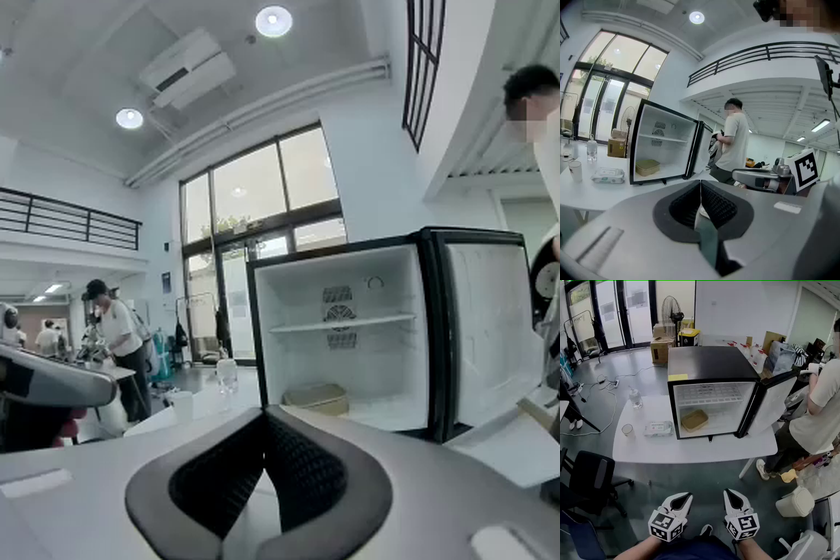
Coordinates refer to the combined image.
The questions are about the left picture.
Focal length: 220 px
[INFO] true distance the container at (316, 400) to the surface at (230, 317): 3.91 m
[INFO] Euclidean distance the surface at (126, 267) to the surface at (195, 137): 3.27 m
[INFO] foreground pick, the container at (316, 400) vs the surface at (265, 194): the container at (316, 400)
[INFO] sensor-to-surface at (86, 172) distance: 3.51 m
